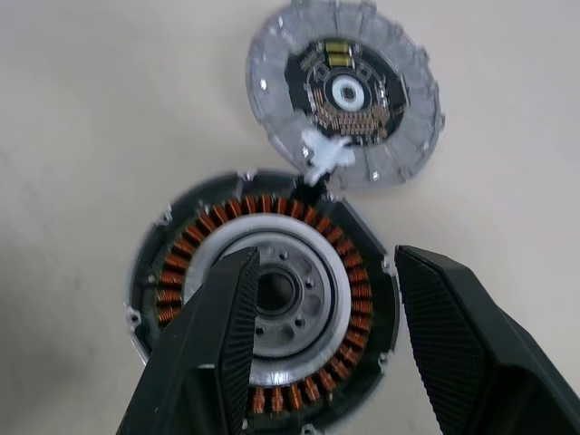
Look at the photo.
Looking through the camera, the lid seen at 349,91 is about 16.1 cm away.
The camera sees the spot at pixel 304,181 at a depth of 14.3 cm.
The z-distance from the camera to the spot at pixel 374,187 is 15.1 cm.
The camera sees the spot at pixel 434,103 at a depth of 17.0 cm.
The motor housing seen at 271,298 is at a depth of 12.7 cm.
